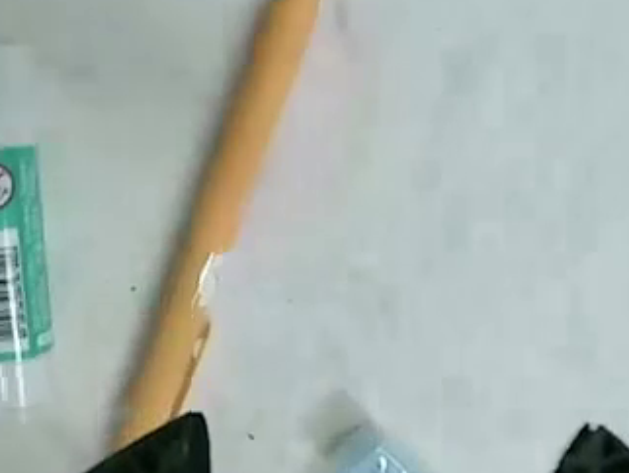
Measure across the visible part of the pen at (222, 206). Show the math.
True size ≈ 1.1 cm
Edge pixels: (195, 197), (241, 213)
Apparent size = √((241 - 195)² + (213 - 197)²) = 49 px
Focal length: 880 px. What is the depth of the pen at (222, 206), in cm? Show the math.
Distance = focal length × true size / apparent size = 880 × 1.1 / 49 = 19.8 cm
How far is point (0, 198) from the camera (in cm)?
19.5
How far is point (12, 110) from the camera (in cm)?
19.9
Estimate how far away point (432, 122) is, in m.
0.20
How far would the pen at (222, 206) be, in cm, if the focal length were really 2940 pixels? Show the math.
Distance = focal length × true size / apparent size = 2940 × 1.1 / 49 = 66.0 cm
